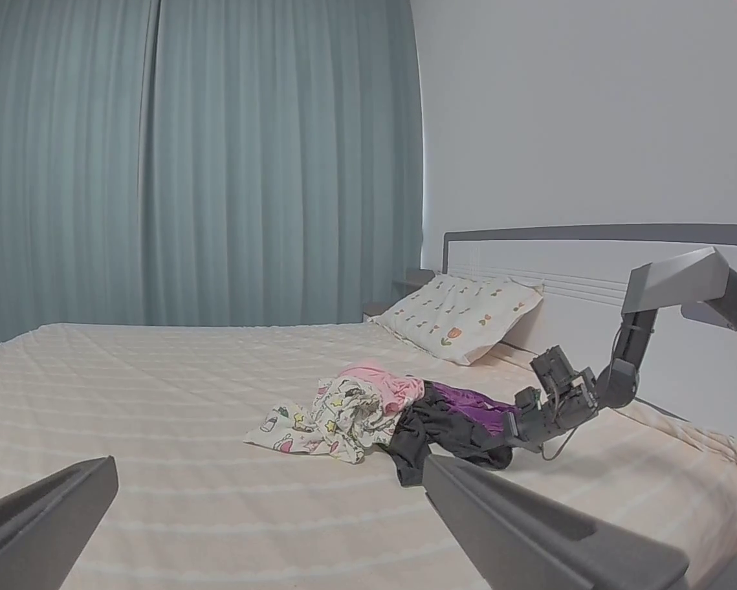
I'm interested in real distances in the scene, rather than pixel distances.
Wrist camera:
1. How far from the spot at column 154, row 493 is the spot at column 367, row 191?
184 cm
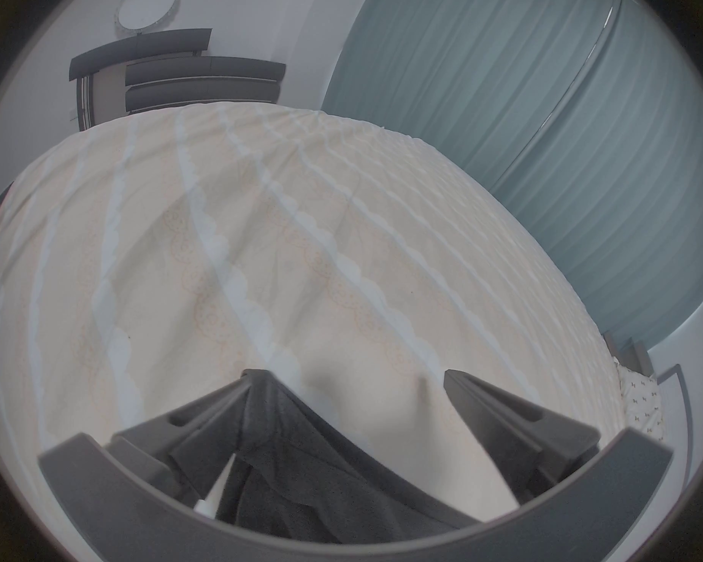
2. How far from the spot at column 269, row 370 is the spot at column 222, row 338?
3 cm
